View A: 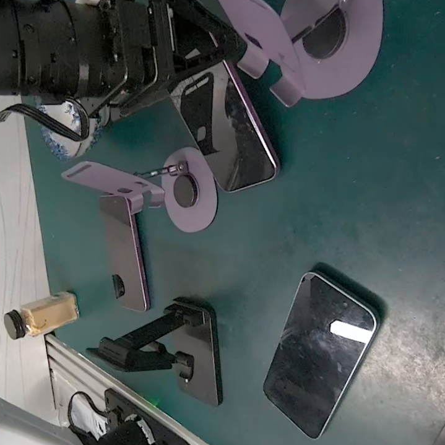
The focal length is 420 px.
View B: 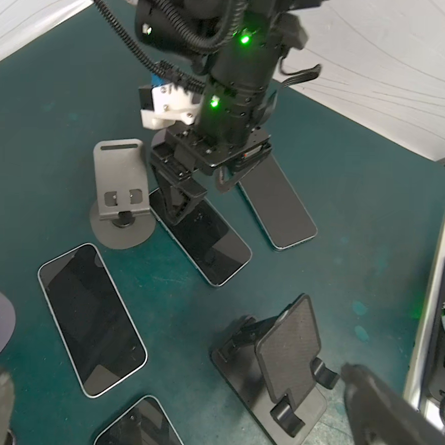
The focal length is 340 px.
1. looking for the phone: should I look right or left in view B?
Left.
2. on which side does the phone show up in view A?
Right.
